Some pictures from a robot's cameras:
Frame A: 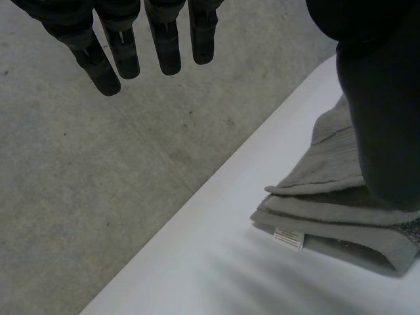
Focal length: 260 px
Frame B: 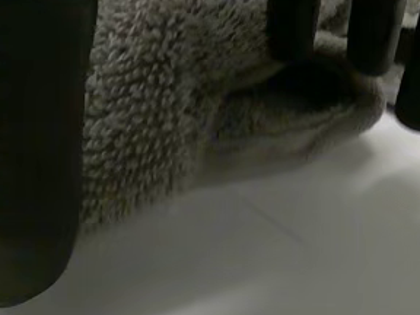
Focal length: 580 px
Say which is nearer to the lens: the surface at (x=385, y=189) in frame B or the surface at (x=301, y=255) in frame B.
the surface at (x=301, y=255) in frame B
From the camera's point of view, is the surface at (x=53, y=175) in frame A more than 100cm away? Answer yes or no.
no
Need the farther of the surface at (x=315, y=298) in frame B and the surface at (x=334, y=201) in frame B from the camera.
the surface at (x=334, y=201) in frame B
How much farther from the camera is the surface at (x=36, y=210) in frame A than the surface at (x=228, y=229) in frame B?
27.6cm
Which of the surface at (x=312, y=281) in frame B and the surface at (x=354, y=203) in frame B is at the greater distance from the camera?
the surface at (x=354, y=203) in frame B
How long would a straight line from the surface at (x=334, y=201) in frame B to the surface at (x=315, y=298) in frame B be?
about 6.6cm
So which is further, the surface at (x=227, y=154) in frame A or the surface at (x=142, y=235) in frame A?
the surface at (x=227, y=154) in frame A
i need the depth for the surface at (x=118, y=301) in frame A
about 47.9cm
